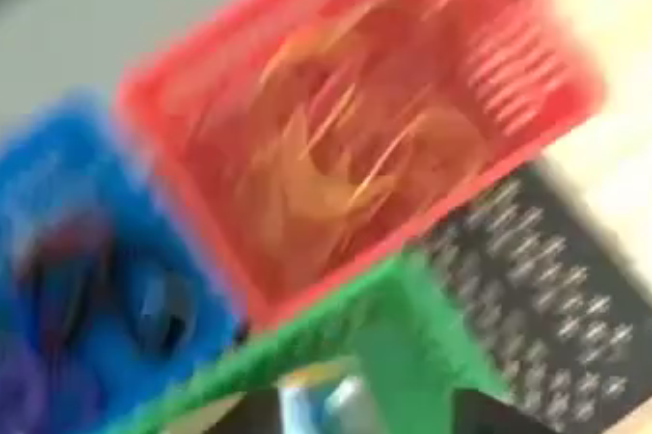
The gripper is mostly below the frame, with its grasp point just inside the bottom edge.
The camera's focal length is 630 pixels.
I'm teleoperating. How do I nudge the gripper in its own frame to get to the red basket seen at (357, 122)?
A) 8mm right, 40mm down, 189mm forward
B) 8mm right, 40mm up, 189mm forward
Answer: B
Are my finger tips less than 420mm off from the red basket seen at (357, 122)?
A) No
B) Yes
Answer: B
